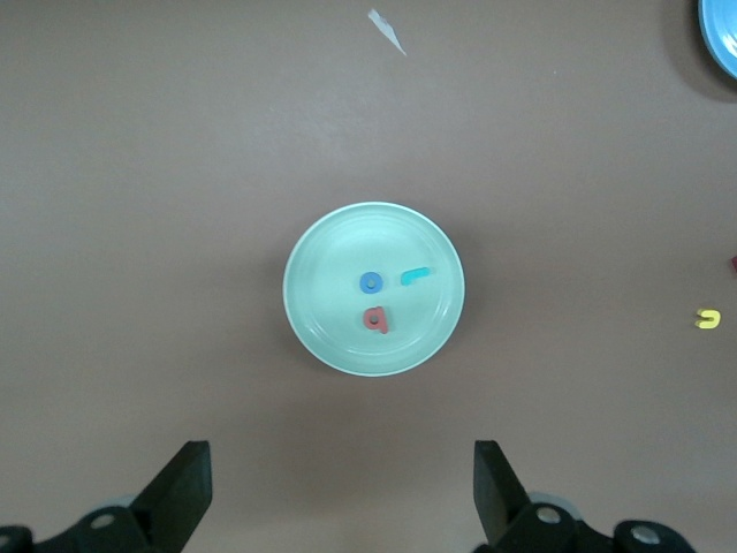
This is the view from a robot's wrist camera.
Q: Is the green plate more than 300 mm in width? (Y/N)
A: N
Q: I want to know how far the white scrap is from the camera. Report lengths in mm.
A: Its depth is about 451 mm.
